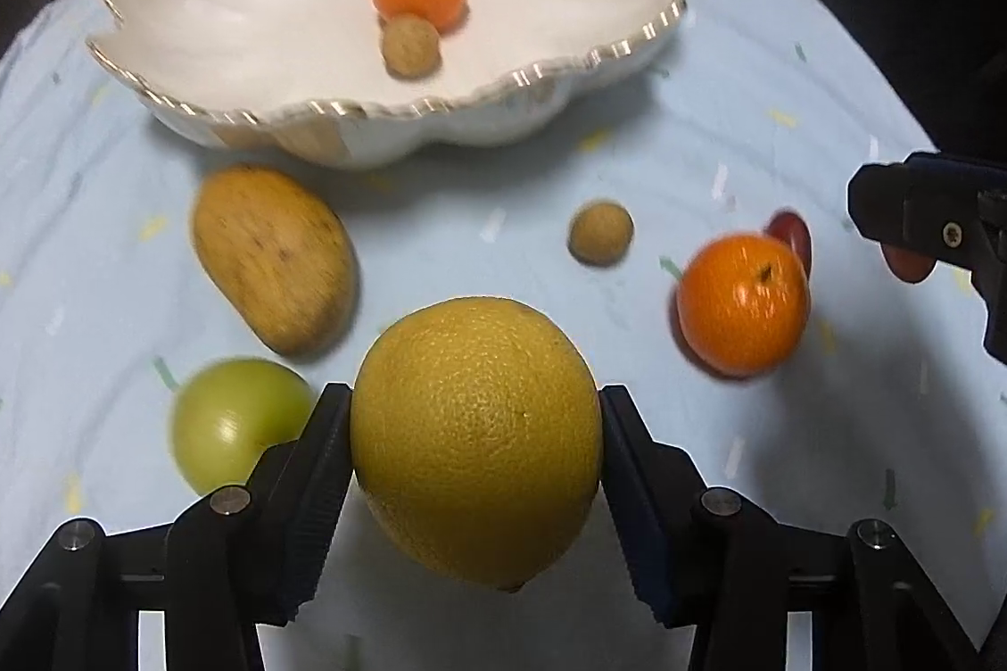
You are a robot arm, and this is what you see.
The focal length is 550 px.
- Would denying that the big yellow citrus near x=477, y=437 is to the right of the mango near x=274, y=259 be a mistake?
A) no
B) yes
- B
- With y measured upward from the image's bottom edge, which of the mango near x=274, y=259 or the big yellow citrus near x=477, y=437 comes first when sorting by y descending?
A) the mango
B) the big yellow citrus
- A
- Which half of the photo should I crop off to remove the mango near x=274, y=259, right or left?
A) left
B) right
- A
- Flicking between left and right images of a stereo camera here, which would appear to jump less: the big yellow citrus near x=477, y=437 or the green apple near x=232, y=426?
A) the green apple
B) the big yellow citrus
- A
